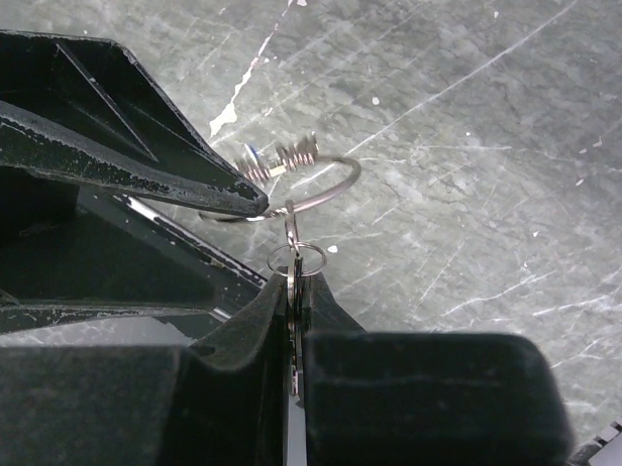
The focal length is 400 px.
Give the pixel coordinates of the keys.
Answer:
(292, 302)

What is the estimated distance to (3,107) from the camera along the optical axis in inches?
3.58

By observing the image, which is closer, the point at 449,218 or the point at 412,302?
the point at 449,218

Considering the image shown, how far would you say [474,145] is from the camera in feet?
1.29

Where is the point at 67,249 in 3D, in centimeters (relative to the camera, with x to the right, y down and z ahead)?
(-9.2, 0.6, 15.1)

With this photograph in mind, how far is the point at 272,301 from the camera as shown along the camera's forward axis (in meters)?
0.11

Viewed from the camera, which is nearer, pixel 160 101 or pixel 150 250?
pixel 160 101

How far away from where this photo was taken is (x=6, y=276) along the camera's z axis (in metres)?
0.13

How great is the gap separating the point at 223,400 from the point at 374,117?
0.37m

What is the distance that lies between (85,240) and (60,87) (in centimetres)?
6.1

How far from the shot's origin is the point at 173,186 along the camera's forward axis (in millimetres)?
118

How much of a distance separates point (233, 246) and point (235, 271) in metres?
0.03

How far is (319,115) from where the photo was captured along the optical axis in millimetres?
390

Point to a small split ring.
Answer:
[297,258]

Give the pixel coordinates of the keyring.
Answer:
[325, 190]

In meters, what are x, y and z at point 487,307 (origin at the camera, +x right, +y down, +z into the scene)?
(0.201, 0.085, 0.449)

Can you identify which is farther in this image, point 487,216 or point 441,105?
point 487,216

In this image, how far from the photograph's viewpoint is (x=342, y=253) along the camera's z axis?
0.44m

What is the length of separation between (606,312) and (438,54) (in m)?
0.35

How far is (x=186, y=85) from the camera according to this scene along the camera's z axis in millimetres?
387
